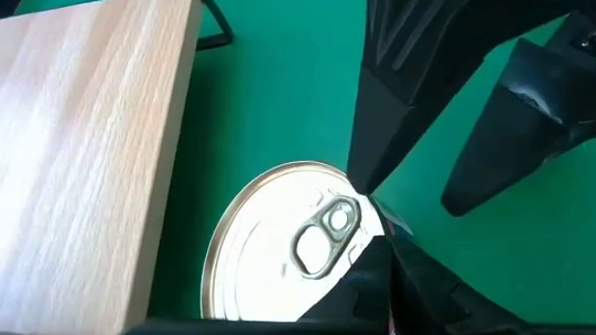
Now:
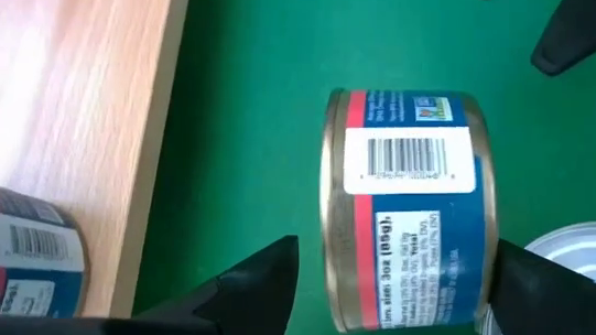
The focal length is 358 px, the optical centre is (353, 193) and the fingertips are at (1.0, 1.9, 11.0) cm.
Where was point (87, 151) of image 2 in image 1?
[76, 273]
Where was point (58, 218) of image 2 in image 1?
out of view
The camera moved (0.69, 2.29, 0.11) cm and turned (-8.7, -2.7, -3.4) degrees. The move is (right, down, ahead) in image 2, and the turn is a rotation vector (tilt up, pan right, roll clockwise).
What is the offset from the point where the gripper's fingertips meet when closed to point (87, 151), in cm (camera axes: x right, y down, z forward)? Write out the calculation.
Match in image 1: (76, 273)
Lens distortion: small
Corrected for the turn = (76, 273) rotated by (8.7, 2.7, 3.4) degrees = (104, 201)
Shift in y = 201 - 151 = 50 px
Pixels from centre = 201 - 193 = 8 px
Depth = (focal length * move down - pixels from centre * move ahead) / shift = (358 * 2.29 - 8 * 0.11) / 50 = (819.82 - 0.88) / 50 = 818.94 / 50 = 16.4 cm
Right of the camera = (x - centre x) * depth / focal length = (87 - 353) * 16.4 / 358 = -12.2 cm
Down from the camera = (y - centre y) * depth / focal length = (151 - 193) * 16.4 / 358 = -1.9 cm
Offset = (right, down, depth) - fingertips = (-12.2, -1.9, 16.4) - (1.0, 1.9, 11.0) = (-13.2, -3.8, 5.4) cm
If I closed now, would that point be between the fingertips? no
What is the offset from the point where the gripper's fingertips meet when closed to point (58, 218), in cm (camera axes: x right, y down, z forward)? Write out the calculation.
Match in image 1: out of view, so can't triangulate
Depth by eye ≈ 14.1 cm
Right of the camera ≈ -11.8 cm
Down from the camera ≈ 1.0 cm
Offset = (right, down, depth) - fingertips = (-11.8, 1.0, 14.1) - (1.0, 1.9, 11.0) = (-12.8, -0.9, 3.1) cm
If I closed now, would that point be between the fingertips? no
